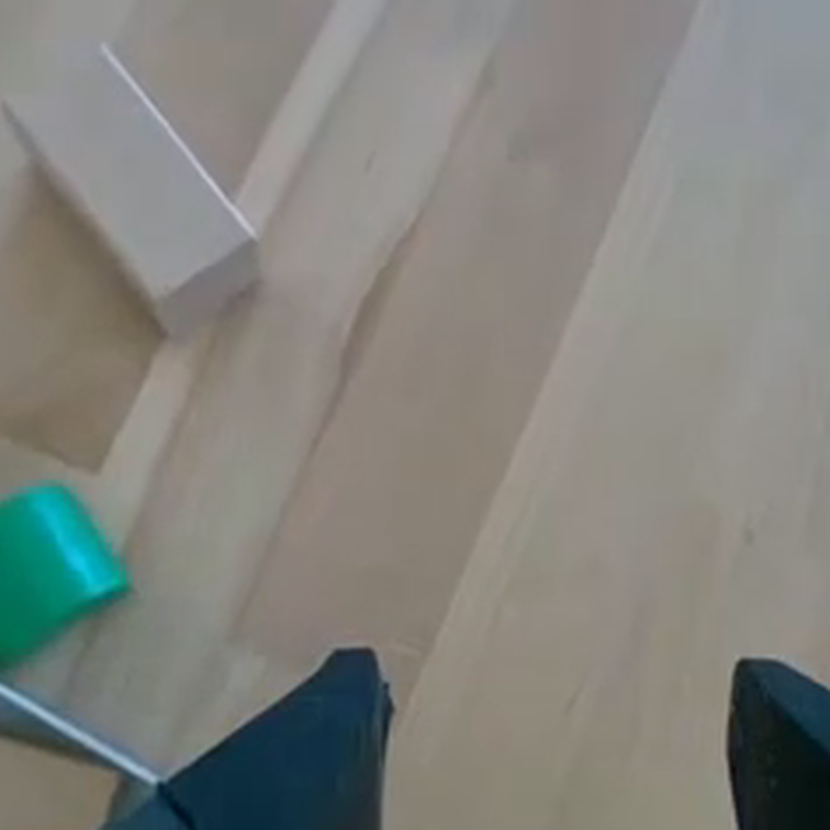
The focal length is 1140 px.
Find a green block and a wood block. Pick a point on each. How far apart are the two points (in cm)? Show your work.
Green block: at (22, 569), depth: about 26.3 cm
Wood block: at (117, 162), depth: about 27.2 cm
Difference across the image: about 9.9 cm
Depth difference = 27.2 - 26.3 = 0.9 cm
Total distance = sqrt(difference across the image^2 + depth difference^2) = sqrt(9.9^2 + 0.9^2) = 9.9 cm
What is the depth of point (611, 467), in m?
0.305
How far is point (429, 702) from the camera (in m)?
0.286
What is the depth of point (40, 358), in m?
0.290
